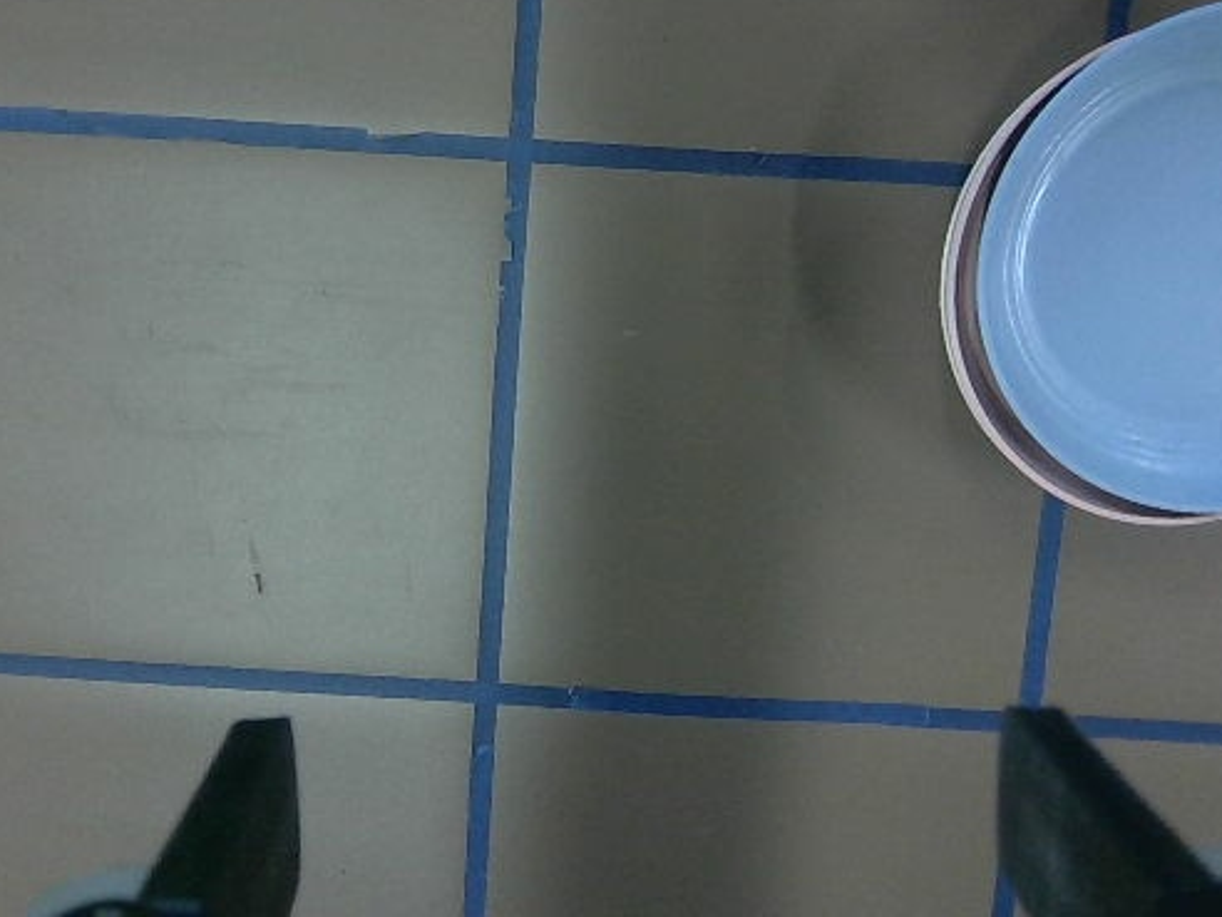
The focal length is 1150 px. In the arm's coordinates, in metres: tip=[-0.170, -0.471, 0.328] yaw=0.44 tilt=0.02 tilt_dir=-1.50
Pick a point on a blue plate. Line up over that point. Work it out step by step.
Blue plate: at (1158, 244)
Going straight down, the gripper lands at: (586, 359)
Error right in the picture ≈ 0.239 m
Error up in the picture ≈ 0.048 m
Picture right, in the arm's axes = (cos(yaw), sin(yaw)) = (cos(0.44), sin(0.44)) = (0.905, 0.426)
Picture up, in the arm's axes = (-sin(yaw), cos(yaw)) = (-0.426, 0.905)
Move = error right × picture right + error up × picture up = 0.239 × (0.905, 0.426) + 0.048 × (-0.426, 0.905) = (0.196, 0.145) m
Goal = tip + move = (-0.170, -0.471) + (0.196, 0.145) = (0.026, -0.326) m
Length of the move = √(0.196² + 0.145²) = 0.244 m
Lined up before the move (within 0.02 m)? 0.244 ≥ 0.02, so no
